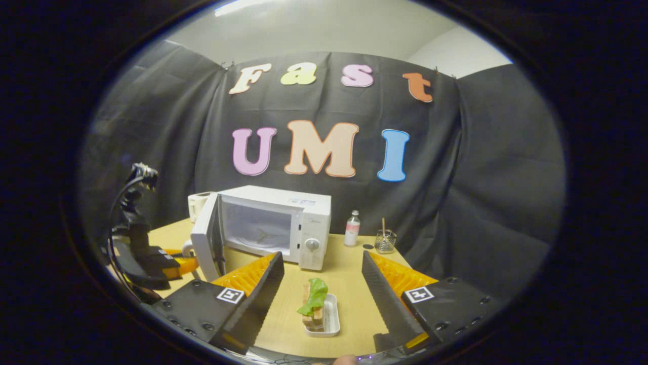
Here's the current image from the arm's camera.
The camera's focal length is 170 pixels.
pixel column 294, row 248 observed depth: 500 mm
pixel column 409, row 160 observed depth: 786 mm
pixel column 297, row 298 ↔ pixel column 211, row 159 distance: 958 mm
3D dist pixel column 409, row 160 to pixel column 297, row 238: 713 mm
